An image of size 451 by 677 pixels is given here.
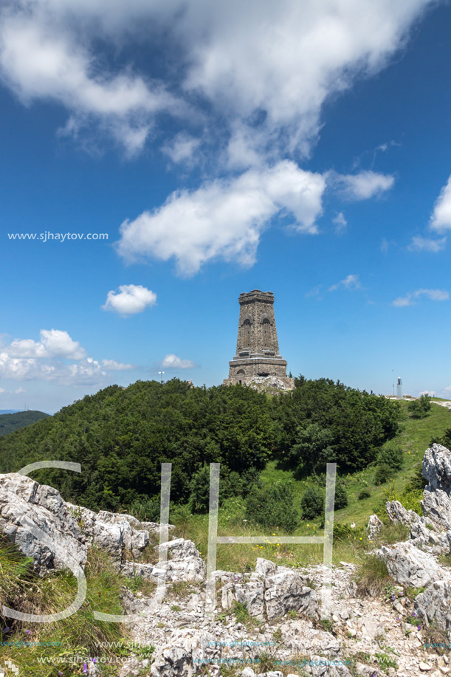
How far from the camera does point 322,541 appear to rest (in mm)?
10039

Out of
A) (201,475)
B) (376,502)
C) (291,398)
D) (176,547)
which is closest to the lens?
(176,547)

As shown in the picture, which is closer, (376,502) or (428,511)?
(428,511)

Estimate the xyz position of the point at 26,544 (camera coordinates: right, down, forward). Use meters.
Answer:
(-2.80, 2.89, 5.11)

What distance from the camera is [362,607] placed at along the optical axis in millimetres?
6184

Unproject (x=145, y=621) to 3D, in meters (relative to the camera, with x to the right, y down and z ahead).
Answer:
(-1.22, 4.35, 5.59)

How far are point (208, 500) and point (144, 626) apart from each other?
1874 centimetres

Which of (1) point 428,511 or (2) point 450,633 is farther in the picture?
(1) point 428,511

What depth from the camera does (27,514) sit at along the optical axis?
18.0 ft

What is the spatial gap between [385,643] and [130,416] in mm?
28713

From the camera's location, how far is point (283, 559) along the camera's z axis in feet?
27.3

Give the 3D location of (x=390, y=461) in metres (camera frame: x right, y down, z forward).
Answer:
(10.89, 8.07, 23.98)

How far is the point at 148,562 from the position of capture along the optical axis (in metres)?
7.47

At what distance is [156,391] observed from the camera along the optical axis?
40.9 metres

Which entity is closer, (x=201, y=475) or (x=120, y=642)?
(x=120, y=642)

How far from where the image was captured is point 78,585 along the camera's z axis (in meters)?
5.38

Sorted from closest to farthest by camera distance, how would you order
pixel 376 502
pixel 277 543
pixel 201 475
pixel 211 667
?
pixel 211 667
pixel 277 543
pixel 376 502
pixel 201 475

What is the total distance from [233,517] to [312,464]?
813 centimetres

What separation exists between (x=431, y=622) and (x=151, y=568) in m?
4.80

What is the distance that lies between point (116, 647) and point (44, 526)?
1985 millimetres

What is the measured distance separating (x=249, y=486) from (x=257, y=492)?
200 cm

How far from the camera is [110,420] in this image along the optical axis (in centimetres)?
3391

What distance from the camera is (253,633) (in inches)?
215
